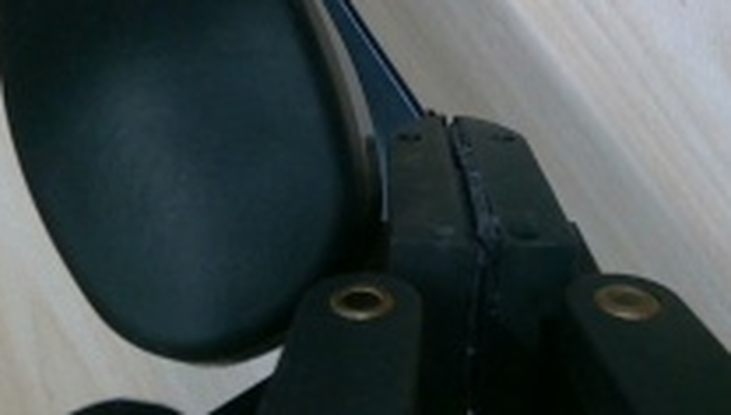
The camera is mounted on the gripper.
[request] i need the depth for the surface at (x=472, y=332)
In m, please. Number only.
[reply] 0.082
[request] How much distance separates the camera from the stapler handle near (x=149, y=65)? In m, please. Number only.
[reply] 0.084
[request] Give me the depth of the surface at (x=553, y=128). In m, please. Number only.
[reply] 0.181
[request] At what distance from the camera does the surface at (x=205, y=276) appear? In m, please. Number only.
[reply] 0.083
[request] From where this photo was taken, how far away is the surface at (x=293, y=209)? In m, please. Number only.
[reply] 0.082
[request] What is the distance between the camera and the surface at (x=479, y=233)? In m, please. Number only.
[reply] 0.082
[request] Can you tell how far the surface at (x=205, y=311) is from the camera? In m, please. Number only.
[reply] 0.083
